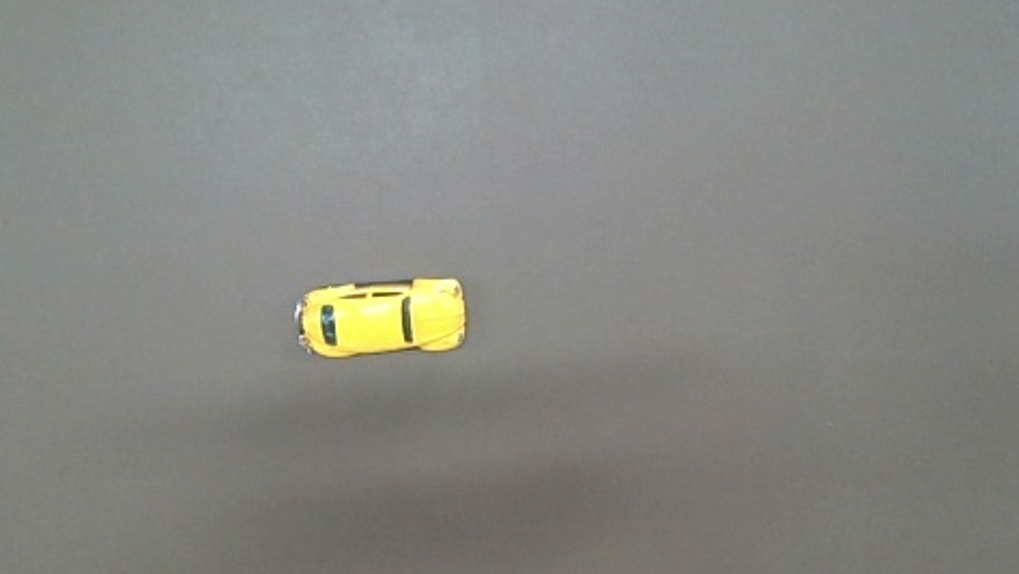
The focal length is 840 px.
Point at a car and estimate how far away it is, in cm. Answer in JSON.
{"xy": [342, 321], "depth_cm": 53.2}
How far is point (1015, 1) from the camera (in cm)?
54.1
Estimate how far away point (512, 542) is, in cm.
59.0
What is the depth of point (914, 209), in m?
0.562
